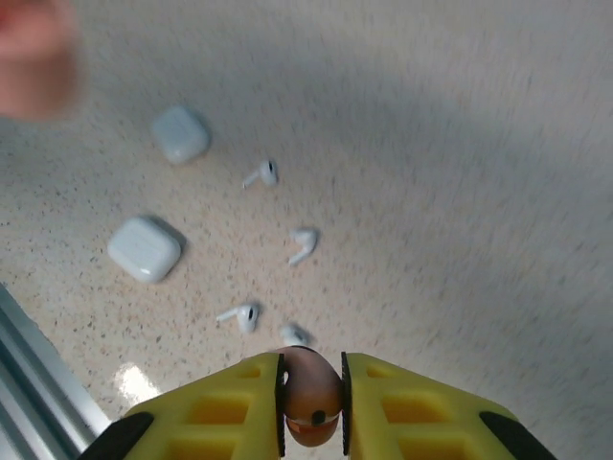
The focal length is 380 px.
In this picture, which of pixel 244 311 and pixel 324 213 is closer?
pixel 244 311

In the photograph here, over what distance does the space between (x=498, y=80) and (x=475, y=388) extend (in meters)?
0.270

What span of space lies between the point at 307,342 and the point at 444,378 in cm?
9.8

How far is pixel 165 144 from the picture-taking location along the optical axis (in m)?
0.343

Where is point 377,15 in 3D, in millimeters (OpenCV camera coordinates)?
(74, -231, 394)

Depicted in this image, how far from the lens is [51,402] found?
28.7 centimetres

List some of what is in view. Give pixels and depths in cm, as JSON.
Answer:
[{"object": "tabletop", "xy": [460, 192], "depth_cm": 30.6}]

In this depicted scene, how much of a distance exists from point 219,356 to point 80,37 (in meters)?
0.422

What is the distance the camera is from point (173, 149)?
34.0cm

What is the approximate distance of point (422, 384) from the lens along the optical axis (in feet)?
0.236

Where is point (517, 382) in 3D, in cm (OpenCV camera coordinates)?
(14.0, 10.0, 24.8)

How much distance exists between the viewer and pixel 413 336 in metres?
0.268

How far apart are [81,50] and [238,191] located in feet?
0.958

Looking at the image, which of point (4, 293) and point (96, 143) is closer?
point (4, 293)

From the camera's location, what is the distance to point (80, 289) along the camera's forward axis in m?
0.319

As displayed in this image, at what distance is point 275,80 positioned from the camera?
37.8 cm

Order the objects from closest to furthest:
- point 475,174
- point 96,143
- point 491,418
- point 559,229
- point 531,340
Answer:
point 491,418 < point 531,340 < point 559,229 < point 475,174 < point 96,143

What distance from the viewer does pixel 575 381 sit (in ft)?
0.801
